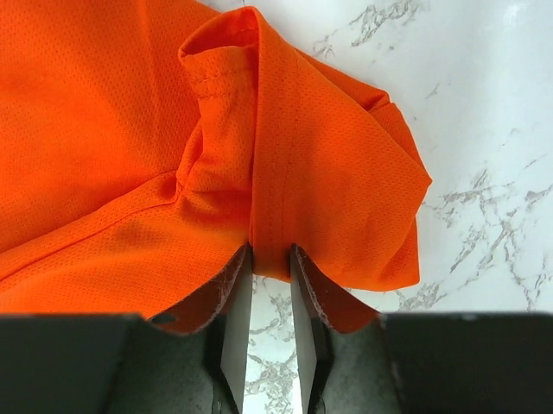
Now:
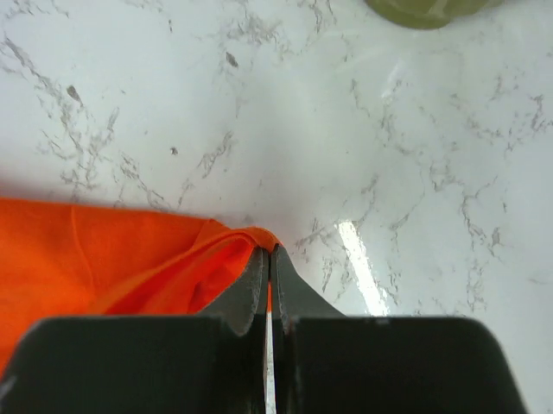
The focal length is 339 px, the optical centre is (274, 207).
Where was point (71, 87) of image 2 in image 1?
out of view
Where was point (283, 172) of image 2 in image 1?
[473, 87]
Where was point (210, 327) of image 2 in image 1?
on the gripper
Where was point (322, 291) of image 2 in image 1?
[449, 272]
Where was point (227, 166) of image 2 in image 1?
[398, 41]
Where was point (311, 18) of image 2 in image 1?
out of view
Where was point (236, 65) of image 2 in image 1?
out of view
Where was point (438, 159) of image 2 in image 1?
out of view
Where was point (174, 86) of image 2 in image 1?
out of view
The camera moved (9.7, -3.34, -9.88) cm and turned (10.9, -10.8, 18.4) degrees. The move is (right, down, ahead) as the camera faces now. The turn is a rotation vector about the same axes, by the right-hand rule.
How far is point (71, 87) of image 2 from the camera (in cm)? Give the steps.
In image 1: out of view, so can't triangulate
Depth by eye: about 26.4 cm
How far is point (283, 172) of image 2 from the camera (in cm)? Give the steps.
In image 1: (473, 87)
Lens distortion: small
Without the rotation = (473, 87) rotated by (-10.9, 10.8, -18.4) degrees = (508, 76)
Disparity in x = 508 - 283 = 225 px
Pixels from centre = 508 - 274 = 234 px
Depth = (focal length * move right - pixels from centre * move ahead) / disparity = (339 * 9.7 - 234 * (-9.88)) / 225 = (3288.3 - (-2311.92)) / 225 = 5600.22 / 225 = 24.9 cm
